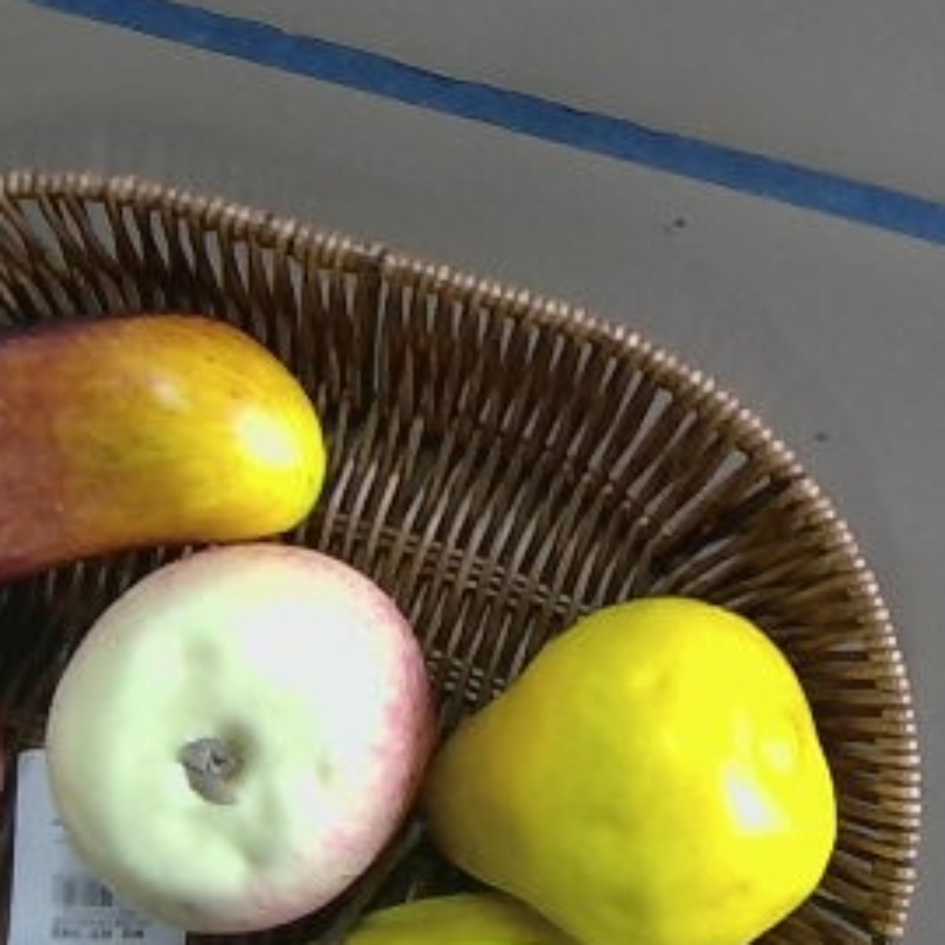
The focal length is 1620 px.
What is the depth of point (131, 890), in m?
0.324
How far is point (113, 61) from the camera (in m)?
0.408
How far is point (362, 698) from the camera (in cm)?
33.3
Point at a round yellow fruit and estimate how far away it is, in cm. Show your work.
Position in the image: (642, 789)
Endpoints: (529, 667), (781, 919)
Apparent size = √((781 - 529)² + (919 - 667)²) = 356 px
True size ≈ 7.3 cm
Distance from the camera = focal length · true size / apparent size = 1620 · 7.3 / 356 = 33.2 cm
